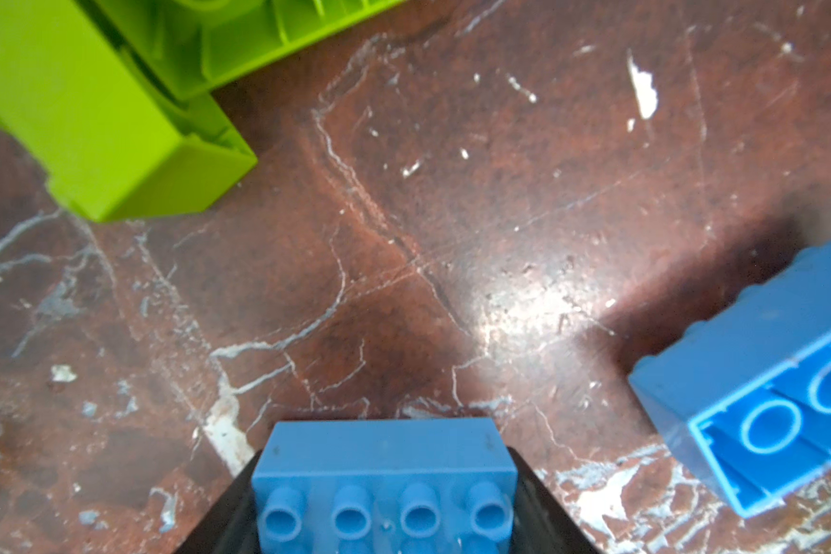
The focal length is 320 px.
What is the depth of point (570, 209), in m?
0.082
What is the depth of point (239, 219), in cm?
8.1
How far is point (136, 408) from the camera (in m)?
0.093
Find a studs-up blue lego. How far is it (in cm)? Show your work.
Pixel: (380, 496)
Opposite edges: (255, 495), (513, 495)
Apparent span = 513 − 255 = 258 px
Actual span ≈ 6.2 cm
Distance from the camera = focal length × actual span ÷ apparent span = 320 × 6.2 ÷ 258 = 7.7 cm
